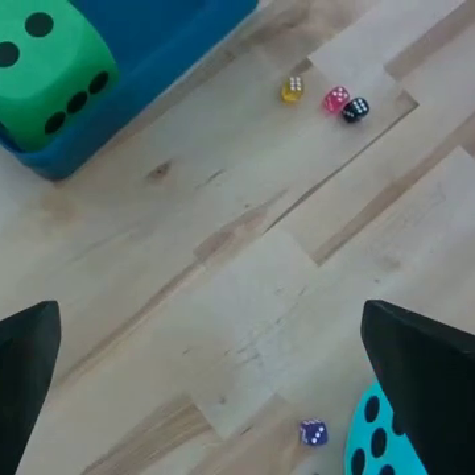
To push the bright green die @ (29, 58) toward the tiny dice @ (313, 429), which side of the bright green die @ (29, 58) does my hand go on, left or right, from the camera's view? Left
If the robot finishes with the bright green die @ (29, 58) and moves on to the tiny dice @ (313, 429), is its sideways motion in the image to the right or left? Right
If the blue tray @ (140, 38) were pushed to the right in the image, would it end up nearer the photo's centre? Yes
